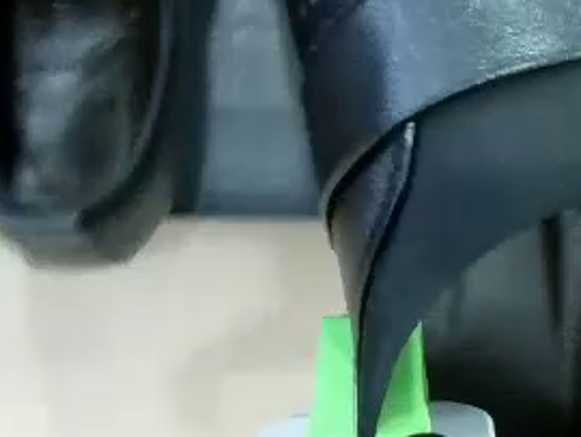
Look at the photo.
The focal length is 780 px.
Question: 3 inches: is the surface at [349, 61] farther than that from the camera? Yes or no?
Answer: yes

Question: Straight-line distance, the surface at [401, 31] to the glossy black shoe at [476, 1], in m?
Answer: 0.011 meters

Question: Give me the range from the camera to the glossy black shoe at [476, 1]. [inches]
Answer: 3.7 inches

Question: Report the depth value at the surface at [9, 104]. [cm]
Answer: 22.1 centimeters

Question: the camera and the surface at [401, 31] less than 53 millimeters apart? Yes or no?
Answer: no

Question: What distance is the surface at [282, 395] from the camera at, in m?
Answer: 0.355 meters

